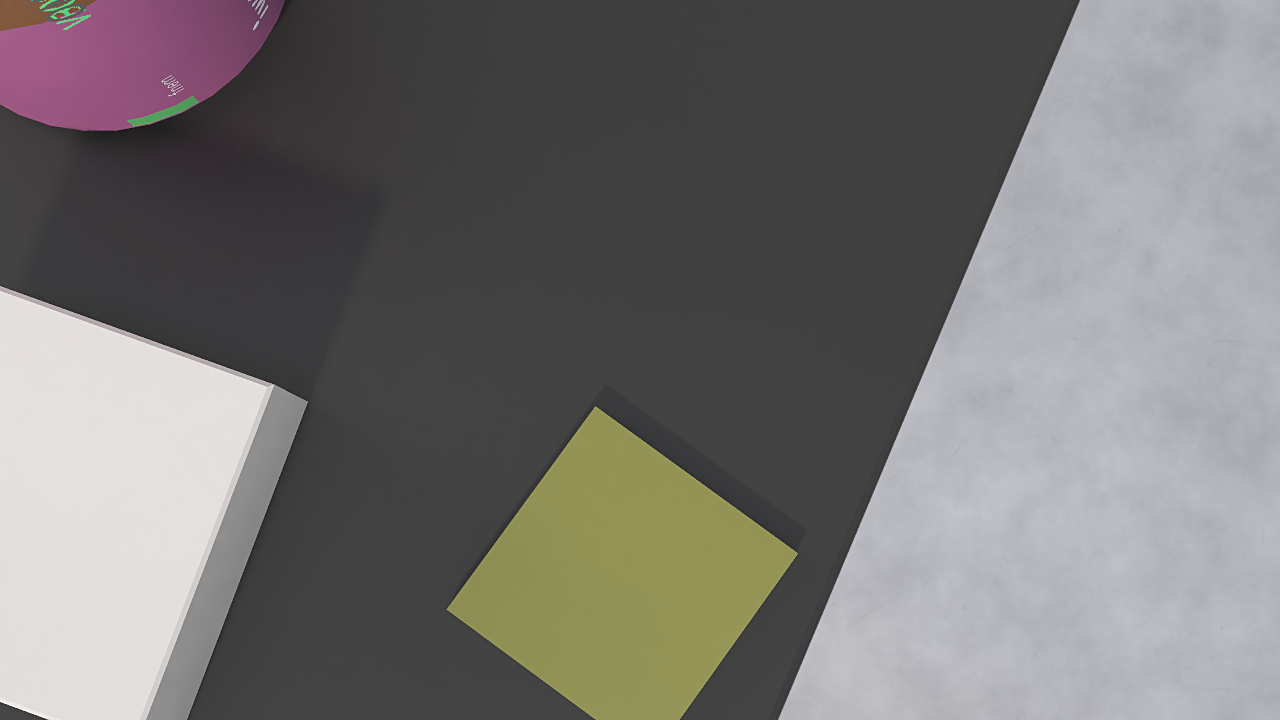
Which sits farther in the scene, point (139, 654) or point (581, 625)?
point (581, 625)

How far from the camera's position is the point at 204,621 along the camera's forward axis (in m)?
0.325

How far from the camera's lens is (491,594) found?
0.340 meters

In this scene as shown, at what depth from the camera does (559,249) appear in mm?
351

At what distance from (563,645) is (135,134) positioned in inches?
5.06

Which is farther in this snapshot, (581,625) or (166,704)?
(581,625)

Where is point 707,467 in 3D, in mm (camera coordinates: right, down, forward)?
(13, 20, 346)

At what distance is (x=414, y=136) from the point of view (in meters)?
0.353

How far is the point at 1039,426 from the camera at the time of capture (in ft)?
4.121

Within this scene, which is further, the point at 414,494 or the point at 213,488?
the point at 414,494

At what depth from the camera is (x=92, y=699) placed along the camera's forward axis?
307mm

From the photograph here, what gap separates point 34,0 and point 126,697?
0.380 feet

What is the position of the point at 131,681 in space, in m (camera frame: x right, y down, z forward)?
(-0.086, 0.054, 0.307)

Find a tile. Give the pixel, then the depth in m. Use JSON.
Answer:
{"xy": [622, 578], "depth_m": 0.340}

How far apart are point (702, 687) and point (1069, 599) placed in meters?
0.953

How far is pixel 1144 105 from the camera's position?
128.2cm

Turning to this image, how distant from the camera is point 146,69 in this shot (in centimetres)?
31.8

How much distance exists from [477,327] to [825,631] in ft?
3.031
